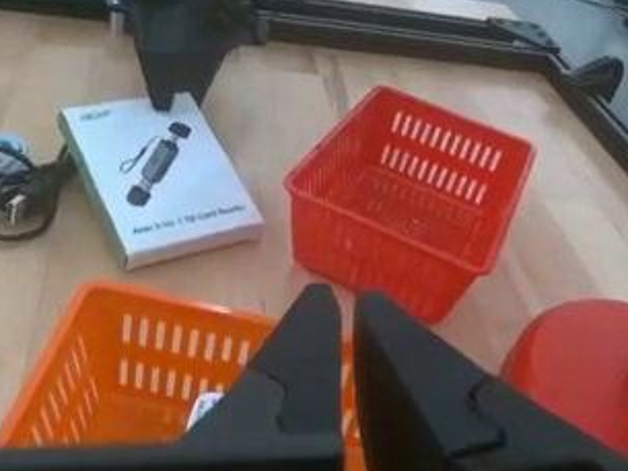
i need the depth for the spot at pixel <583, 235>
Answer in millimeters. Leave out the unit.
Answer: 479
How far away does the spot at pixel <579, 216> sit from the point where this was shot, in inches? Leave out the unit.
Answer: 19.6
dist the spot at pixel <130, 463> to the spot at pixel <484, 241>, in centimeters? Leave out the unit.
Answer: 36.6
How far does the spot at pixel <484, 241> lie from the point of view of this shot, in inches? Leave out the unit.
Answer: 15.2
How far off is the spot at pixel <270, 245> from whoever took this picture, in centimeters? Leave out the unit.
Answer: 40.2
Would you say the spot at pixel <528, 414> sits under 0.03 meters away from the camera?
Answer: nope
